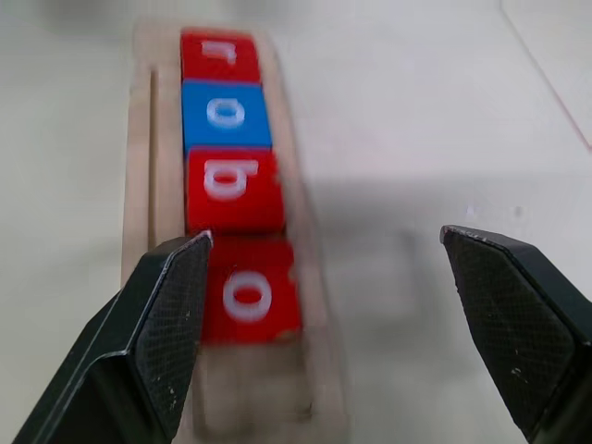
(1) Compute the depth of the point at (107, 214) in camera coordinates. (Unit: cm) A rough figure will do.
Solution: 12 centimeters.
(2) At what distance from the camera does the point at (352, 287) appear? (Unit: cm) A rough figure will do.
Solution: 12 centimeters.
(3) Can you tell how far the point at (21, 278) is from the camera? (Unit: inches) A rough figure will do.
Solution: 4 inches.
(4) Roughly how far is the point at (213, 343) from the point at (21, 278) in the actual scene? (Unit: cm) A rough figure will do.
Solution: 6 centimeters.
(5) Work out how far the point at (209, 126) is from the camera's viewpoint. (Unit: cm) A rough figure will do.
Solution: 13 centimeters.
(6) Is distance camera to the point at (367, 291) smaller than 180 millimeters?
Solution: Yes.
